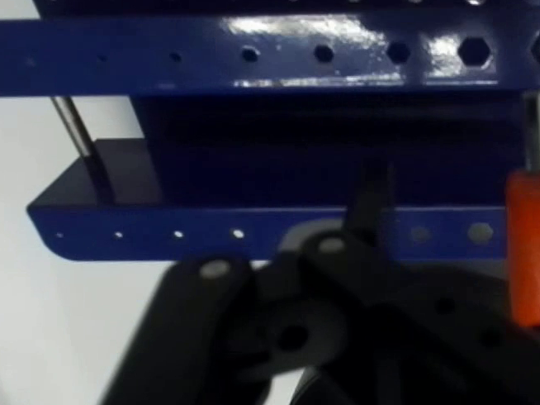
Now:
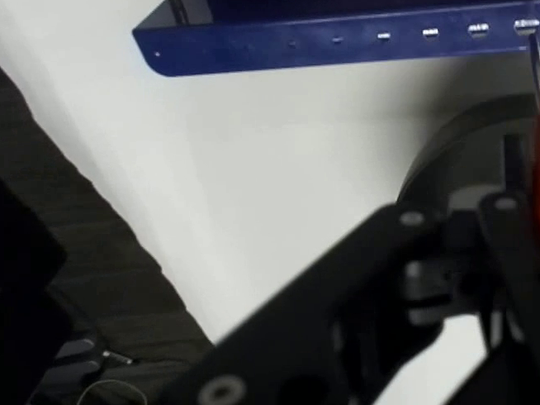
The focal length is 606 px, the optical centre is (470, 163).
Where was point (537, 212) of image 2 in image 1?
moved
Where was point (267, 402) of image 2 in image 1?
on the gripper
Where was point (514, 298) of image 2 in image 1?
on the gripper
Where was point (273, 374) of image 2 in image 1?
on the gripper
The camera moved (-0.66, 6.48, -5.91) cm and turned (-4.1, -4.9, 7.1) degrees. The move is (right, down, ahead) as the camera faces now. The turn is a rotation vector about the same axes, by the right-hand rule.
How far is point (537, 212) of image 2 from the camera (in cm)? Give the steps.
Match in image 1: it moved, so can't triangulate
Depth ~ 14.3 cm
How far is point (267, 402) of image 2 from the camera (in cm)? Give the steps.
Match in image 1: it moves with the camera, so can't triangulate
Depth ~ 7.7 cm
